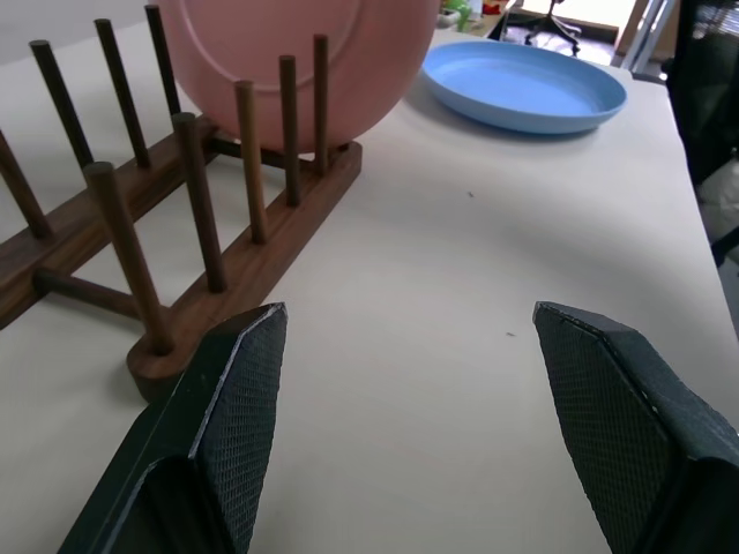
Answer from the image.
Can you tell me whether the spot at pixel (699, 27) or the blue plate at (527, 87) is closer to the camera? The blue plate at (527, 87).
